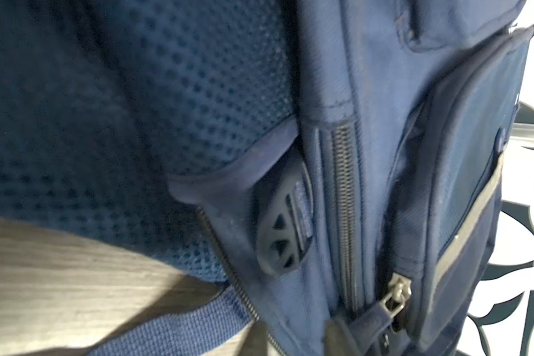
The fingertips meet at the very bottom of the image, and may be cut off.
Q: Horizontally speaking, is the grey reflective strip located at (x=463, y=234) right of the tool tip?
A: Yes.
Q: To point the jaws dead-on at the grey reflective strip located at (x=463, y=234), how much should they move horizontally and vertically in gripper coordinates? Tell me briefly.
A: It's 4.1 inches to the right and 1.2 inches down.
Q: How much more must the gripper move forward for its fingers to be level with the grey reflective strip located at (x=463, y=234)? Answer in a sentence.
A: The remaining forward travel before the fingers are even with the grey reflective strip located at (x=463, y=234) is 3.4 inches.
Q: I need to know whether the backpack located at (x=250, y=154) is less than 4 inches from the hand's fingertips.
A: Yes.
